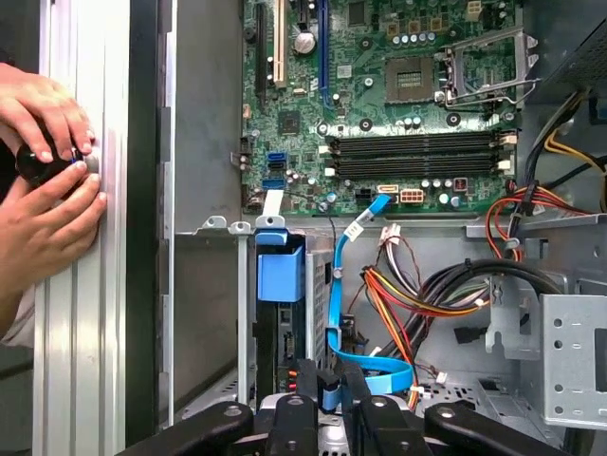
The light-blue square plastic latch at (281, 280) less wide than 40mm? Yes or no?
Yes.
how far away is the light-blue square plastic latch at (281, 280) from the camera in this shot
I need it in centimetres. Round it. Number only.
21
